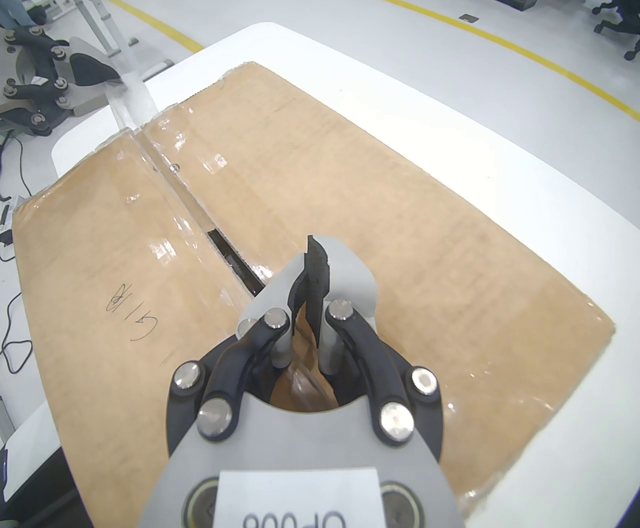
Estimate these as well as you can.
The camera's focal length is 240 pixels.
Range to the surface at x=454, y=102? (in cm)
125.3
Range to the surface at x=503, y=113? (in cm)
119.5
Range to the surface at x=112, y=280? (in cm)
14.0
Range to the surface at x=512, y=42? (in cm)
143.7
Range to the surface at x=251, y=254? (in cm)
14.1
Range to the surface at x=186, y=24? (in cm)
188.9
